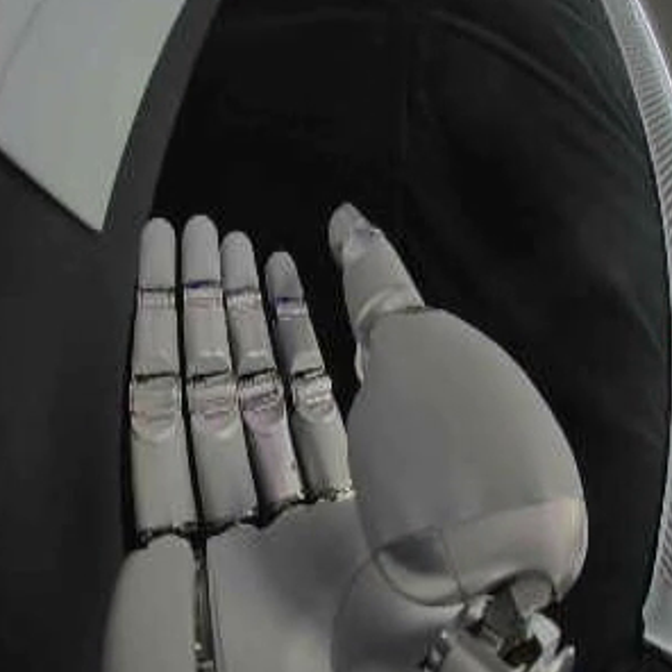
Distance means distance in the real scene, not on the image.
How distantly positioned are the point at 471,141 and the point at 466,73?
8.05 inches

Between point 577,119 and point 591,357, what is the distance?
686 mm

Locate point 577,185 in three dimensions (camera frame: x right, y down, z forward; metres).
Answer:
(0.764, -0.382, 0.732)

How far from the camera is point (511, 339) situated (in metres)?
0.681

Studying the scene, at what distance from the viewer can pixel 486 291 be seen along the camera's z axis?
2.239 ft

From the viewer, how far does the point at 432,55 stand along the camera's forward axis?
704mm

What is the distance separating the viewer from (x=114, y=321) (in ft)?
0.759

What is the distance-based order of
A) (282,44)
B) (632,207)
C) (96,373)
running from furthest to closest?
(632,207) → (282,44) → (96,373)

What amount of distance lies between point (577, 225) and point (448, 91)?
50.9 centimetres

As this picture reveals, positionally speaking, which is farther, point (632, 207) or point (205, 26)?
point (632, 207)

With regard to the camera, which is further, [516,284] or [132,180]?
[516,284]

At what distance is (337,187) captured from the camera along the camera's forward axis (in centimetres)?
63.3

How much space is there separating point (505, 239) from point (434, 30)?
0.563 m

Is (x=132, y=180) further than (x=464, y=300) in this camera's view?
No

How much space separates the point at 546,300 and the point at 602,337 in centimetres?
25.9

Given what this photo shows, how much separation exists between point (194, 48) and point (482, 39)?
0.952 metres

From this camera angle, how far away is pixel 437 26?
0.713m

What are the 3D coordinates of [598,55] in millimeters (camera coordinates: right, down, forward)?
(1181, -1028, 829)

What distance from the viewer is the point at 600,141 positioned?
2.516 feet

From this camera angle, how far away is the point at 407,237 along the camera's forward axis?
2.195 ft

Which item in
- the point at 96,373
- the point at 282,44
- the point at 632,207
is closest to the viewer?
the point at 96,373

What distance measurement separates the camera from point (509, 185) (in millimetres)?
702

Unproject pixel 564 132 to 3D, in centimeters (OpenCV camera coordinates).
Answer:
(74.8, -53.8, 74.3)
